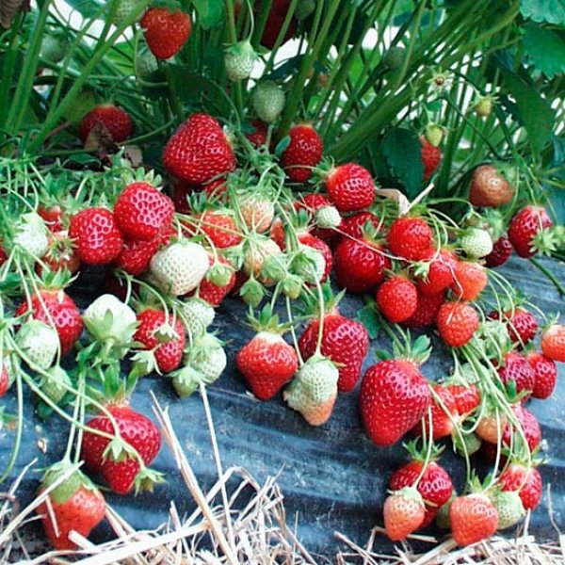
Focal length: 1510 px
the unripe white strawberry near (x=180, y=267) real width ... 2.5 cm
closer to viewer the glossy red fruit near (x=393, y=400) vs the green leaf near (x=531, y=110) ... the glossy red fruit
true width of the ripe red strawberry near (x=131, y=436) ... 3.7 cm
Distance (the glossy red fruit near (x=393, y=400), the green leaf near (x=531, y=110)) ... 22.5 cm
the glossy red fruit near (x=393, y=400) width (real) ... 3.6 cm
